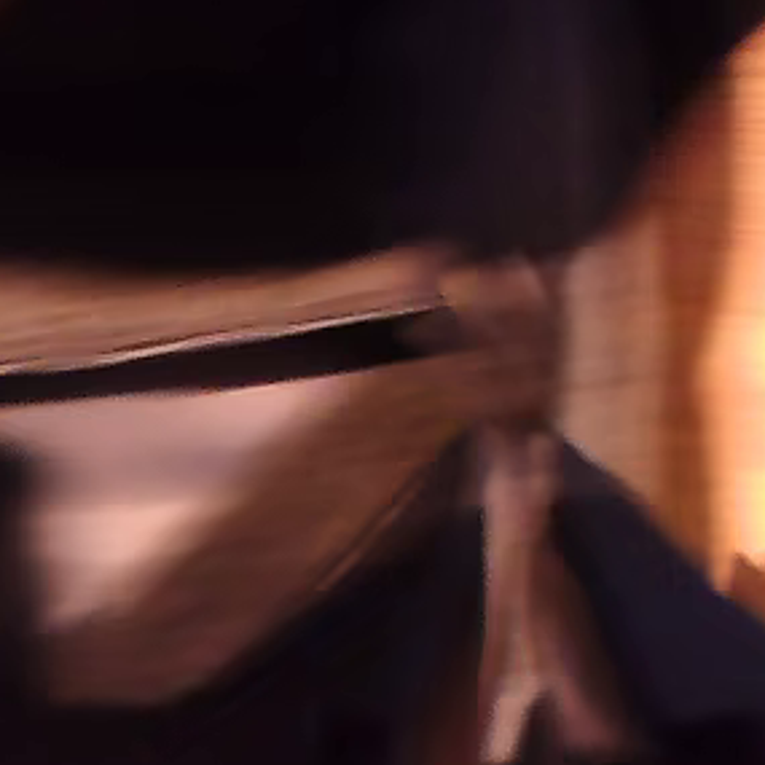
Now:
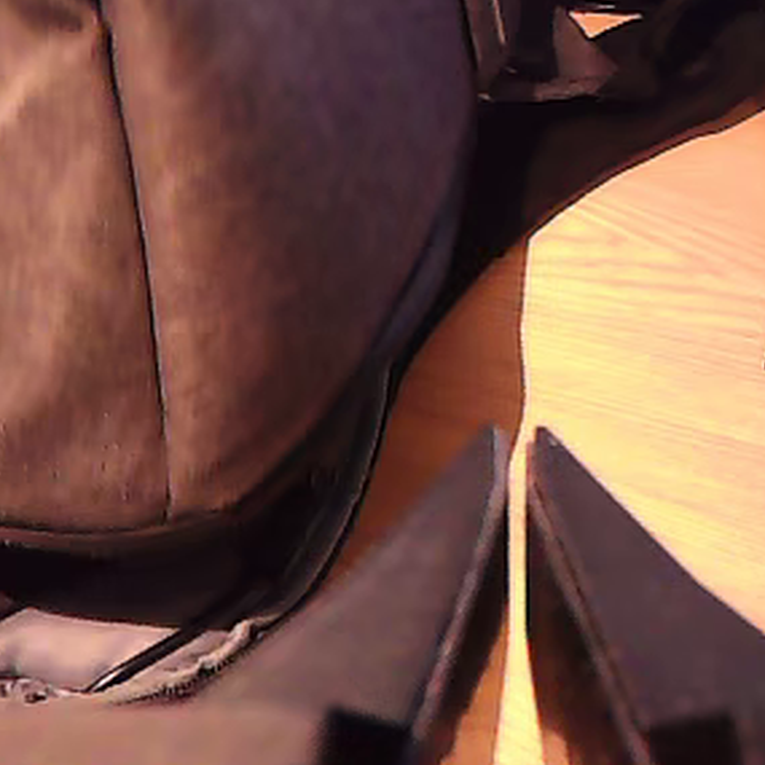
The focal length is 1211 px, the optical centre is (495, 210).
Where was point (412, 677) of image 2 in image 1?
on the gripper
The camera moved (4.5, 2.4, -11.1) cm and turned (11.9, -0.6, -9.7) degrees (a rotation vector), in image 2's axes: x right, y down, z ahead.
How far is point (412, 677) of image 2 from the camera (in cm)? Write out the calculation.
Match in image 1: it moves with the camera, so can't triangulate
Depth: about 8.1 cm
